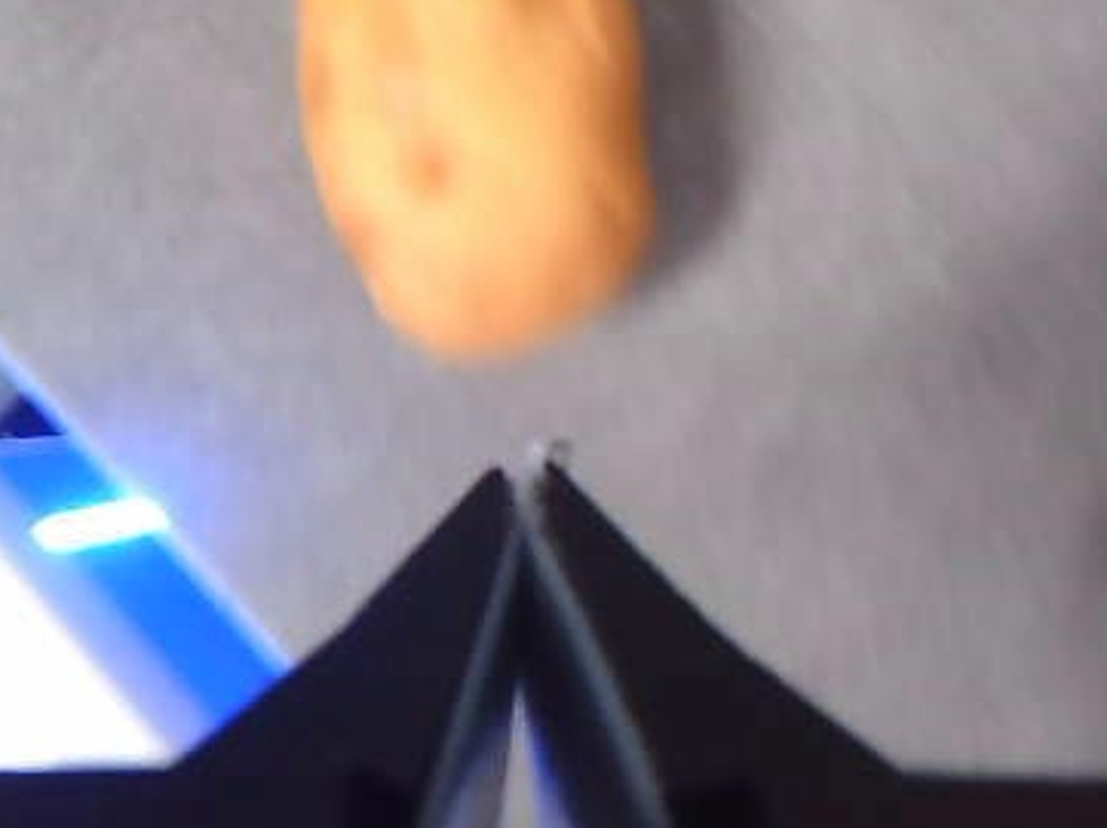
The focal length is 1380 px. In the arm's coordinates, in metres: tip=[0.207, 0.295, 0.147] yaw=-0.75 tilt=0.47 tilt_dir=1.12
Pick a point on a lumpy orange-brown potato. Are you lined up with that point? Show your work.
Lumpy orange-brown potato: at (470, 81)
Going straight down, the gripper lands at: (630, 416)
Error right in the image: about -0.023 m
Error up in the image: about 0.057 m
Image right, in the arm's axes = (cos(yaw), sin(yaw)) = (cos(-0.75), sin(-0.75)) = (0.732, -0.682)
Image up, in the arm's axes = (-sin(yaw), cos(yaw)) = (0.682, 0.732)
Move = error right * image right + error up * image up = -0.023 * (0.732, -0.682) + 0.057 * (0.682, 0.732) = (0.022, 0.057) m
New position = tip + move = (0.207, 0.295) + (0.022, 0.057) = (0.229, 0.352) m
Length of the move = sqrt(0.022^2 + 0.057^2) = 0.061 m
Lined up (within 0.02 m)? 0.061 >= 0.02, so no
